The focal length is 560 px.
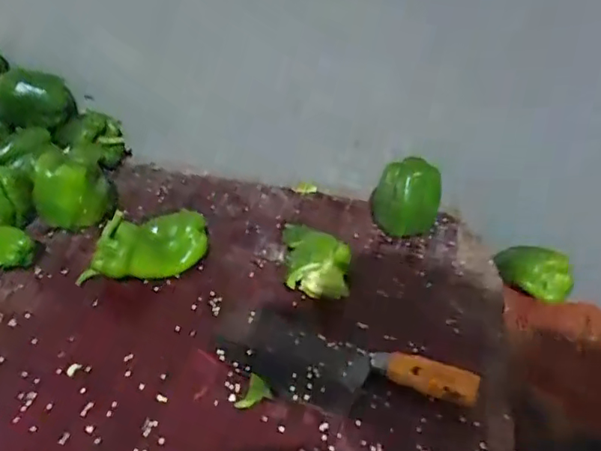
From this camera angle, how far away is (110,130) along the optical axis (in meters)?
0.805

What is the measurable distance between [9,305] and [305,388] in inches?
13.24

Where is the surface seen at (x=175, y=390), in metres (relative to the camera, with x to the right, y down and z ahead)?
(-0.116, 0.154, 0.524)

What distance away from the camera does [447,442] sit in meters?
0.490

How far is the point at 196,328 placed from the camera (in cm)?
59.3

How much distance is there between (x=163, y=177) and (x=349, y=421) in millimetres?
479

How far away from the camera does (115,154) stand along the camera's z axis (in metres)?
0.819

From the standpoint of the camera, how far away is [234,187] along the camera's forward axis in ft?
2.676

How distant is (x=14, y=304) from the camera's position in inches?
23.87

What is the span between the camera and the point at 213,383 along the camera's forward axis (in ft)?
1.737

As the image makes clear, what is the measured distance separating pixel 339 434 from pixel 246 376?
0.101 meters

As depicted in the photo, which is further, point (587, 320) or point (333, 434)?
point (587, 320)

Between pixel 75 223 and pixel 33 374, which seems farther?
pixel 75 223

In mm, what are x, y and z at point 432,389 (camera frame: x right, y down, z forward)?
(123, 152, 522)

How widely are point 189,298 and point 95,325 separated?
0.101 metres

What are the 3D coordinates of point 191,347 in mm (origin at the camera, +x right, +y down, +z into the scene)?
(-111, 124, 571)

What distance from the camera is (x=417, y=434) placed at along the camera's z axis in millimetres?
496

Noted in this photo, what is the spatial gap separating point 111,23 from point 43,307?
529 mm

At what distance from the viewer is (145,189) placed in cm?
77.8

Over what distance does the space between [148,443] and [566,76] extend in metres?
0.422

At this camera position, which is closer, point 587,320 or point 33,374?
point 33,374

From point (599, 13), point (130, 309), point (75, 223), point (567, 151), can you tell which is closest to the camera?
point (599, 13)

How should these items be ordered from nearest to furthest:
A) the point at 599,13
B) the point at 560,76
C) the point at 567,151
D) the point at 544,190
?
the point at 599,13
the point at 560,76
the point at 567,151
the point at 544,190
